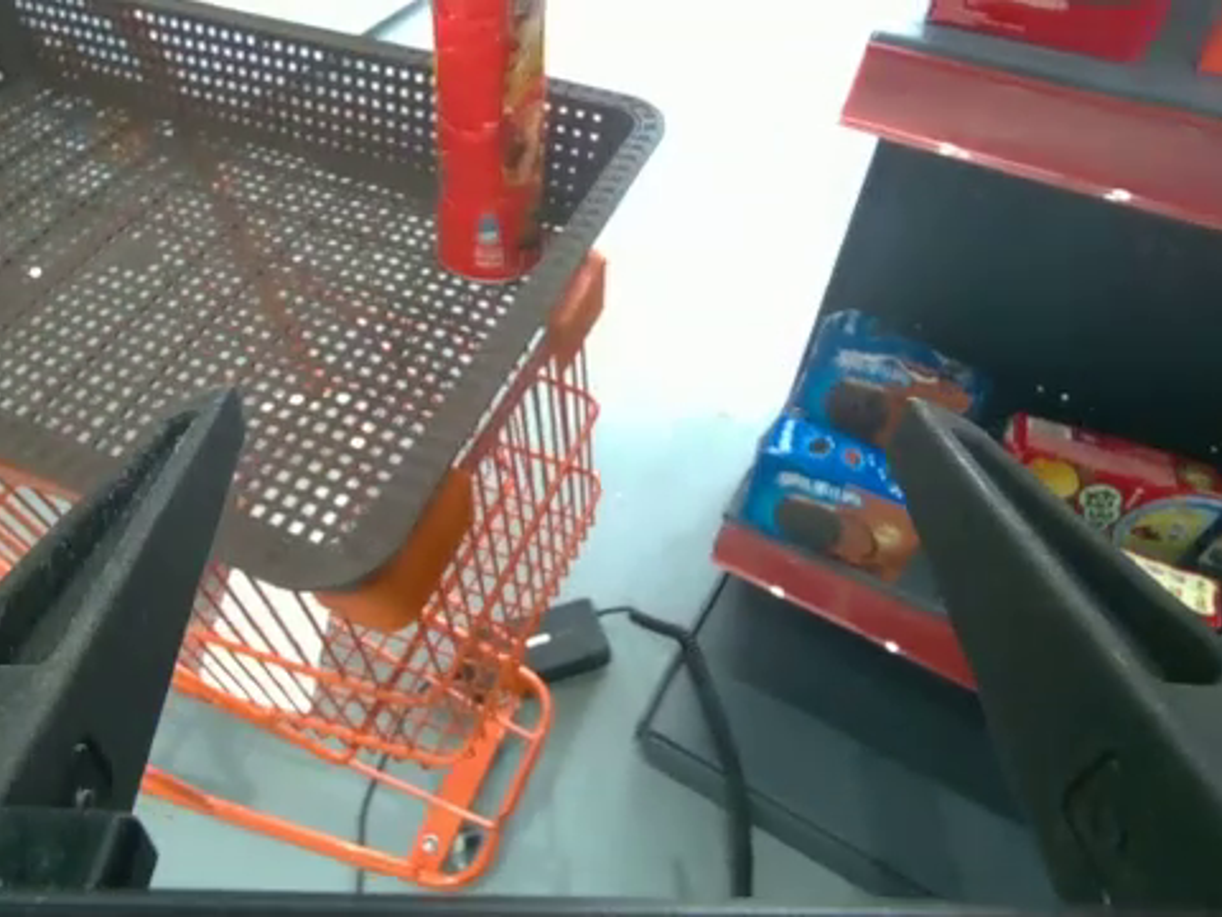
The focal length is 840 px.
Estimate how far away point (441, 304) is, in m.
0.453
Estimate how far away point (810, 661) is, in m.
0.997
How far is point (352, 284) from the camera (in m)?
0.463
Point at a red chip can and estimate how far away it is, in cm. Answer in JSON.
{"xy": [490, 128], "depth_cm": 39.1}
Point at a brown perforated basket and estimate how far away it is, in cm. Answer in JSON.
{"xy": [67, 284], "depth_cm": 46.7}
